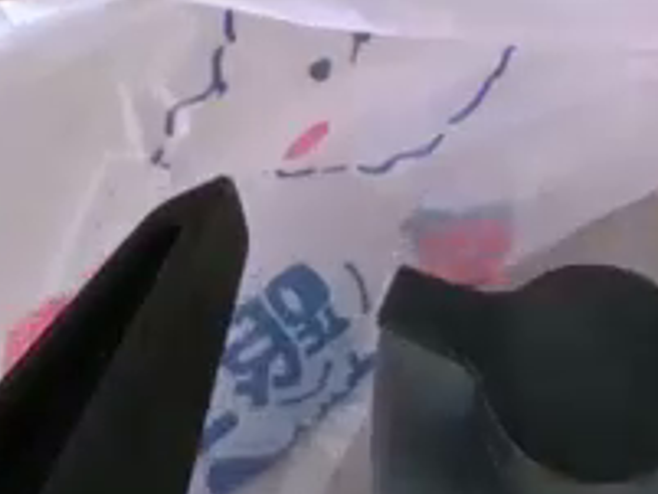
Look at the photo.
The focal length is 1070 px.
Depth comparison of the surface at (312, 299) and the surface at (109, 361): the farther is the surface at (312, 299).
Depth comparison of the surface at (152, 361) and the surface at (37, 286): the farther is the surface at (37, 286).
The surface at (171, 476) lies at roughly four inches from the camera.
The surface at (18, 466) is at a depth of three inches.
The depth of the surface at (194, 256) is four inches.
